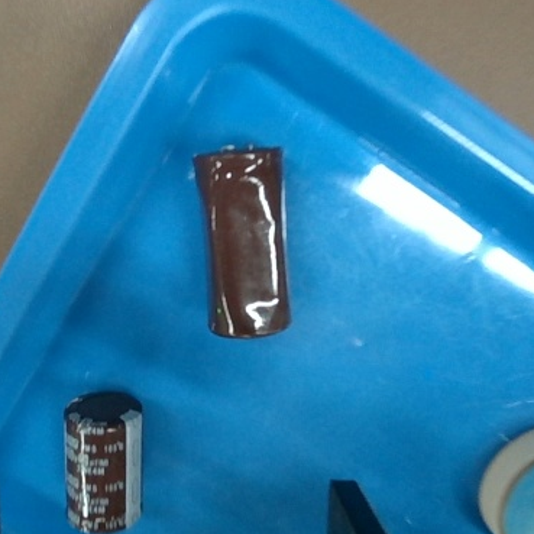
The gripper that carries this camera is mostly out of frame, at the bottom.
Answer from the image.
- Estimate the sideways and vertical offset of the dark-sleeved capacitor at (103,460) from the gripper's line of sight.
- The offset is 0.9 inches to the left and 0.0 inches up.
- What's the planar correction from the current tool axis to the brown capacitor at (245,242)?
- Just 1.0 inches to the right and 3.1 inches up.
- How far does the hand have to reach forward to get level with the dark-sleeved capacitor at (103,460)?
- Estimated 1.5 inches.
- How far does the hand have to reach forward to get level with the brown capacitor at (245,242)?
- 0.8 inches along the approach axis.
